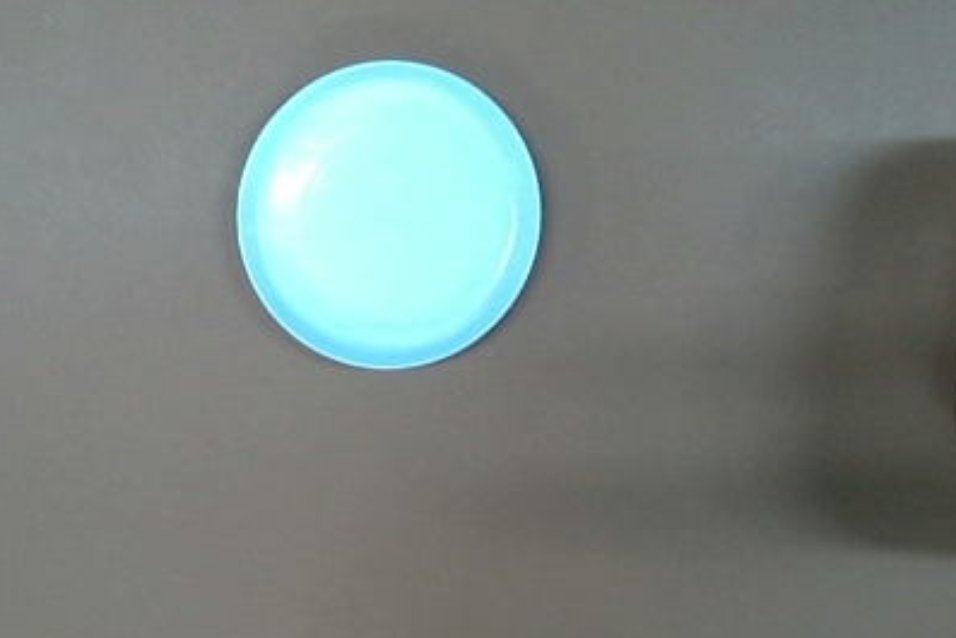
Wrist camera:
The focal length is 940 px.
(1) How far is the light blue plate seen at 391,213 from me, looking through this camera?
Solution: About 581mm from the camera.
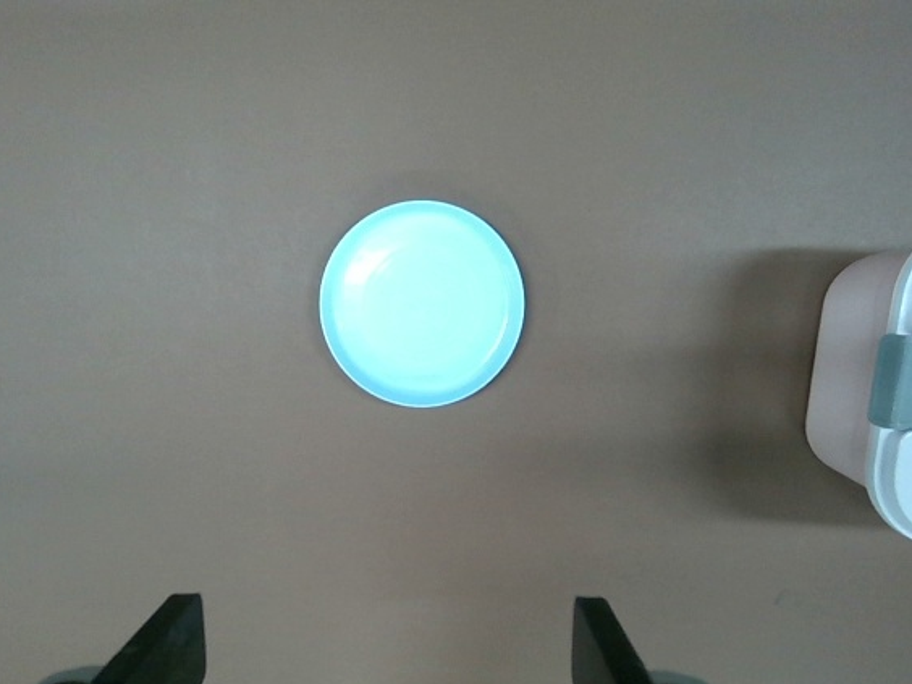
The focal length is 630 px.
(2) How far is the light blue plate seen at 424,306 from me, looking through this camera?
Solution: About 578mm from the camera.
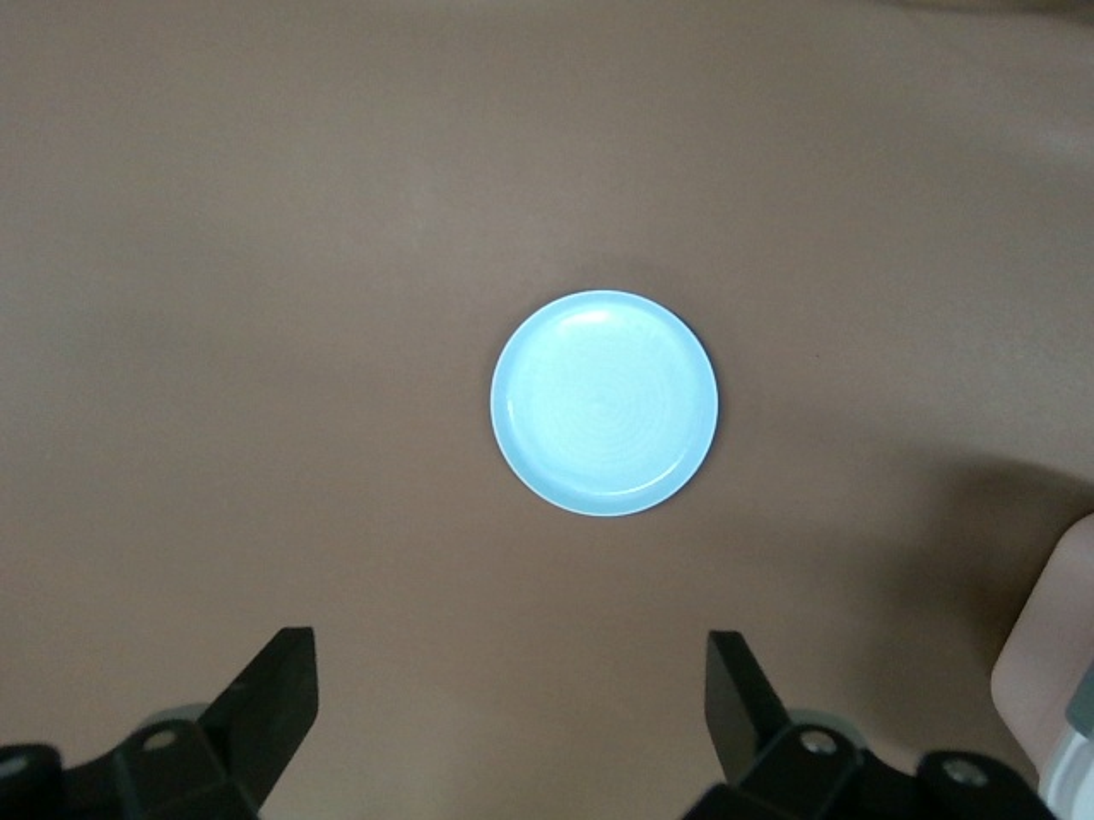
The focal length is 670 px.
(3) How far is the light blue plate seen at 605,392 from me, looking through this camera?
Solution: About 549mm from the camera.
